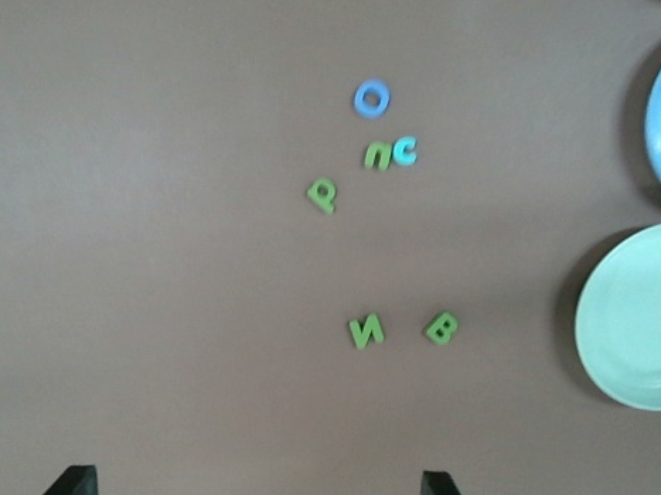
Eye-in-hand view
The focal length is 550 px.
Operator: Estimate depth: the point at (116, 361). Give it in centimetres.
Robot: 56.8 centimetres or so.
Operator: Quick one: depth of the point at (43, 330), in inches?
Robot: 22.0 inches.
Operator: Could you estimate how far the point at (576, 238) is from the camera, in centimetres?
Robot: 58.6 centimetres, roughly.
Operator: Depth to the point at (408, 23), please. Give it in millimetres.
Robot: Maybe 552 millimetres.
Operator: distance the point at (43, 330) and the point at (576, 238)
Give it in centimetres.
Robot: Around 56.9 centimetres.
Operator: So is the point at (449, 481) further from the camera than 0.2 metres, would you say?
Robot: No.
